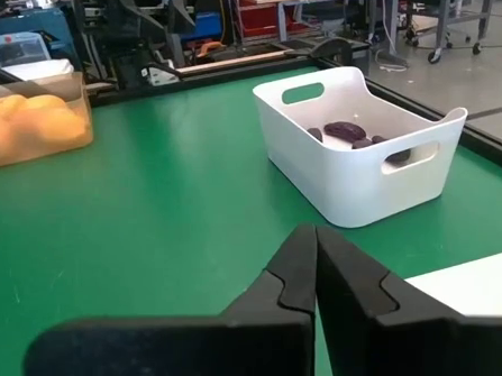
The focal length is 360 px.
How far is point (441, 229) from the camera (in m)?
0.302
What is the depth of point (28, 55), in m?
2.187
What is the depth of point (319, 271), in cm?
8.8
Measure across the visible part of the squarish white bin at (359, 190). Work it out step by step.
Actual span ≈ 19.2 cm
Opposite edges: (260, 114), (444, 183)
Span in pixels = sqrt((444 - 260)^2 + (183 - 114)^2) = 197 px
